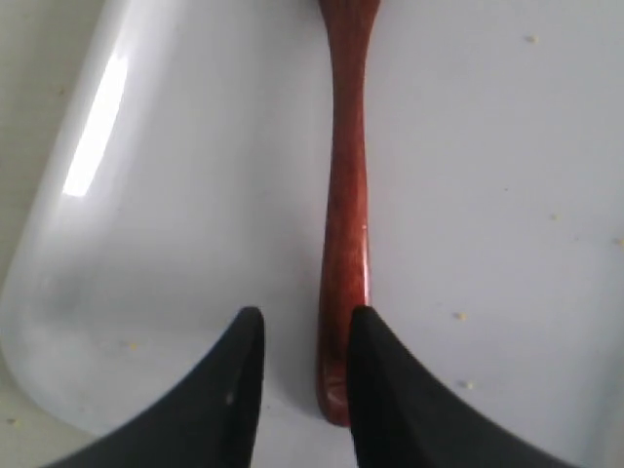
Looking at this frame, should the TCP go left to align with the white plastic tray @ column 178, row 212?
Answer:
yes
Looking at this frame, should the TCP go left to align with the dark reddish-brown wooden spoon?
Answer:
no
What's the image-vertical offset of the dark reddish-brown wooden spoon from the gripper's line in the wrist camera? Give it in centimeters.
Answer:
up: 7.6
Which vertical way does the arm shift, in its camera's picture, to aim straight at the white plastic tray?
Answer:
up
